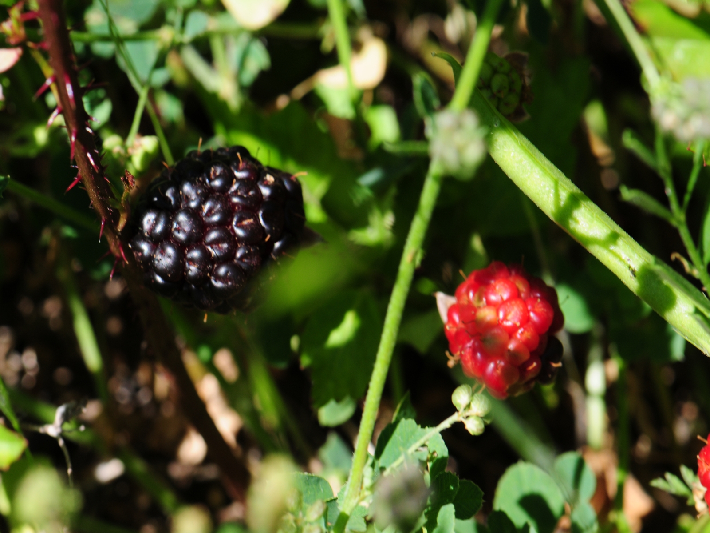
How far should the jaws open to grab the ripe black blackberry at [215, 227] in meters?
My estimate is 0.020 metres.
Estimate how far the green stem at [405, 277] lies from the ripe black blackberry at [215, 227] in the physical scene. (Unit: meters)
Around 0.027 metres, point to point.
